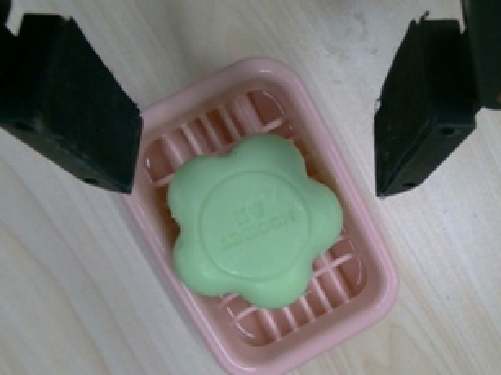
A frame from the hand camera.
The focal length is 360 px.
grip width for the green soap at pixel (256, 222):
58 mm.
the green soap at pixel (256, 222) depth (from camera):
125 mm.
